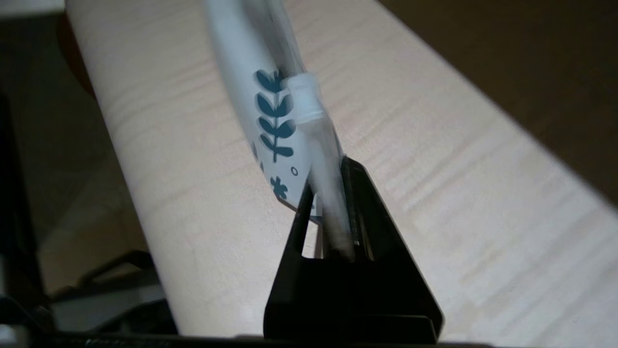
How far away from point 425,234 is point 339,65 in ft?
0.379

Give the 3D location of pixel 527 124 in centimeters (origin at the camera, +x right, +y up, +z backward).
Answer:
(11.8, 2.7, -16.8)

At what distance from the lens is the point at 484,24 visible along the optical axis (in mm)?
200

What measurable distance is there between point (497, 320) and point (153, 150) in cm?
20.0

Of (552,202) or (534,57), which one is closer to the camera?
(552,202)

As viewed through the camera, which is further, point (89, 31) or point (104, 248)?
point (104, 248)

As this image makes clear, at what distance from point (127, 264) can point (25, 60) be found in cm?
140.3

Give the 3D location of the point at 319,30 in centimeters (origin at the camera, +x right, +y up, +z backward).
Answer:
(0.7, 9.9, -21.3)

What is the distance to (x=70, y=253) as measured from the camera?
1015 mm

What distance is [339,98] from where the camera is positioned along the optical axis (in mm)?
188

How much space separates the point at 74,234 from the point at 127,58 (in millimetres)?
1092

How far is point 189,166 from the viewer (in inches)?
7.09

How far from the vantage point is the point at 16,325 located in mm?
335

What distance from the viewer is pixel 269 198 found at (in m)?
0.166

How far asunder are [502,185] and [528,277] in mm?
44

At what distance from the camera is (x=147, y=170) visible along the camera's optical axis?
0.185 metres

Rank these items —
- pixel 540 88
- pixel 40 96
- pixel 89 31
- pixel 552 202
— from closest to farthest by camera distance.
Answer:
pixel 552 202
pixel 540 88
pixel 89 31
pixel 40 96

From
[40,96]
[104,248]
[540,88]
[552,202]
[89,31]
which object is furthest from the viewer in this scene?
[40,96]

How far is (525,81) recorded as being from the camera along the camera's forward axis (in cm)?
17.9

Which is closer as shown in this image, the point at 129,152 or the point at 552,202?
the point at 552,202

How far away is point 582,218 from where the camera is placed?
0.475 feet

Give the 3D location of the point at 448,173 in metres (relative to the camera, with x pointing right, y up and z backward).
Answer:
(0.072, 0.001, -0.161)

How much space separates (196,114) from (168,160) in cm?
3.4
